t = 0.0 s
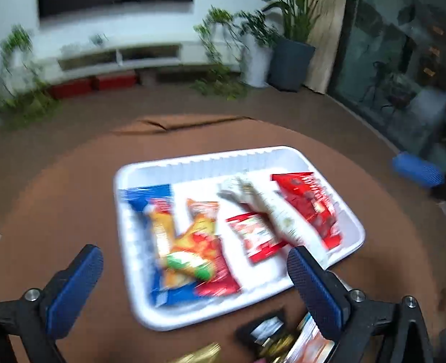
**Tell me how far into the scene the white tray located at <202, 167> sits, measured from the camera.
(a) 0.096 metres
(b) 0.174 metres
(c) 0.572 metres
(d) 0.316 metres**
(d) 0.316 metres

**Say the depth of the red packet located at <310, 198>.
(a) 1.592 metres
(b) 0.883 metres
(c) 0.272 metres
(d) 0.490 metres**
(c) 0.272 metres

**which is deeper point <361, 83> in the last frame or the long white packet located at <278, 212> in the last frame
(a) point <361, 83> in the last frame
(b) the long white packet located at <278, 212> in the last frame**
(a) point <361, 83> in the last frame

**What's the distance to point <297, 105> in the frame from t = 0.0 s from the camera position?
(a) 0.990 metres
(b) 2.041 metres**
(b) 2.041 metres

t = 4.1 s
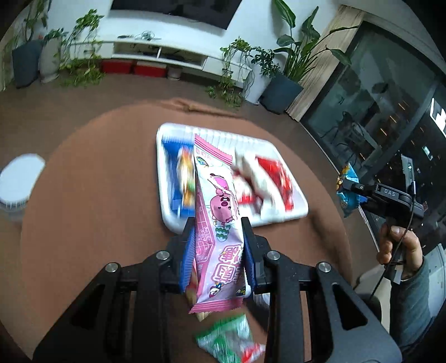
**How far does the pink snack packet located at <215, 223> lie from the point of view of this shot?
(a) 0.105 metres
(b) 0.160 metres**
(a) 0.105 metres

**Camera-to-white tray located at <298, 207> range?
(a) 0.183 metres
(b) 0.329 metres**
(b) 0.329 metres

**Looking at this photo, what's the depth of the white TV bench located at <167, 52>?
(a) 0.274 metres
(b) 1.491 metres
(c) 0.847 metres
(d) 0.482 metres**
(b) 1.491 metres

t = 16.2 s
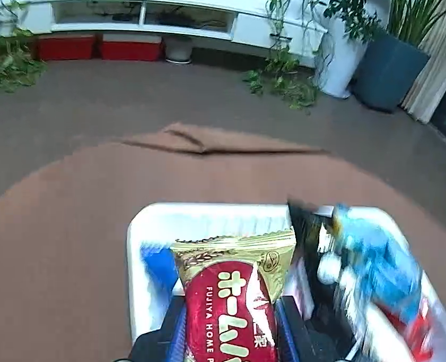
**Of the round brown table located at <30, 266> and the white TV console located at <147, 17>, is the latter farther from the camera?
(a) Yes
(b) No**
(a) Yes

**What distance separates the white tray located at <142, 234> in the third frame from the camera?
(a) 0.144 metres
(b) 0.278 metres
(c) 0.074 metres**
(b) 0.278 metres

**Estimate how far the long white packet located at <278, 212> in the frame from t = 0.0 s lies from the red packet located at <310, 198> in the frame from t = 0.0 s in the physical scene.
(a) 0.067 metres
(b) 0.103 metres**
(a) 0.067 metres

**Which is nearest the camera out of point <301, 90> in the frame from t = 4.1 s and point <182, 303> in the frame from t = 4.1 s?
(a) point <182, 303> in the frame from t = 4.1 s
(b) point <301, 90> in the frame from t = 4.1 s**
(a) point <182, 303> in the frame from t = 4.1 s

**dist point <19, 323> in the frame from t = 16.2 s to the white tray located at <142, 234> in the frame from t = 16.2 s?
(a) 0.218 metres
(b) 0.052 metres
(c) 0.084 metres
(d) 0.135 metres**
(d) 0.135 metres

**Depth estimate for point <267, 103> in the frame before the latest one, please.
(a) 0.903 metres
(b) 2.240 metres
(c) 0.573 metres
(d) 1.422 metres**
(b) 2.240 metres

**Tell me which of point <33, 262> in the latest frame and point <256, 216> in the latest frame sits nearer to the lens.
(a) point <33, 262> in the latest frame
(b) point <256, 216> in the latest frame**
(a) point <33, 262> in the latest frame

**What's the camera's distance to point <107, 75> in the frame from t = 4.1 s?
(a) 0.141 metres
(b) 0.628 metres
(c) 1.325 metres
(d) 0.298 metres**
(c) 1.325 metres

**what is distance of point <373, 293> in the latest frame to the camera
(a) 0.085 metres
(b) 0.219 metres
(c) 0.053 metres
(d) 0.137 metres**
(b) 0.219 metres

